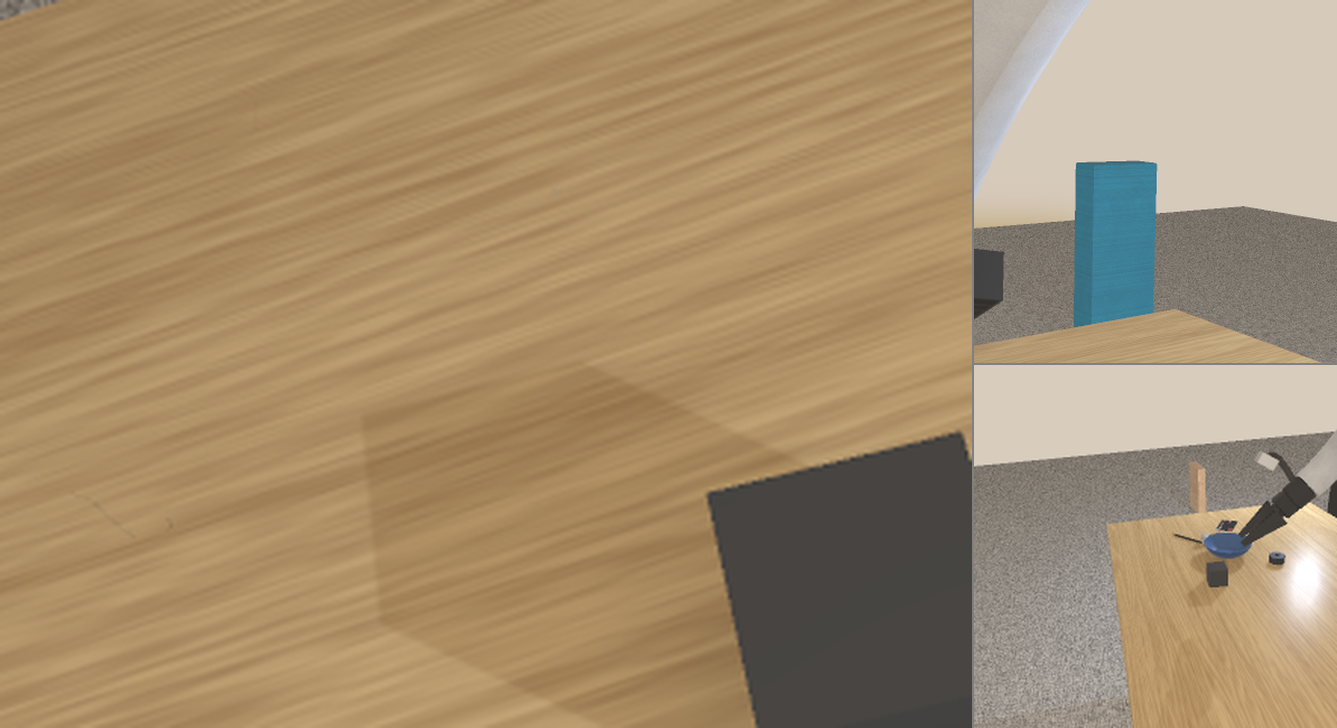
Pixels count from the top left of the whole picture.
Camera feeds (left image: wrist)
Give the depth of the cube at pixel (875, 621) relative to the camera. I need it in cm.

23.6 cm

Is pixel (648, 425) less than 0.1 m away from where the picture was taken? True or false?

false

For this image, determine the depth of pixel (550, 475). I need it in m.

0.315 m

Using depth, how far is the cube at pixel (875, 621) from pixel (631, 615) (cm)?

6.8 cm

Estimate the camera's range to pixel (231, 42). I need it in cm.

40.1 cm

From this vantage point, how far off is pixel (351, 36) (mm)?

391 mm

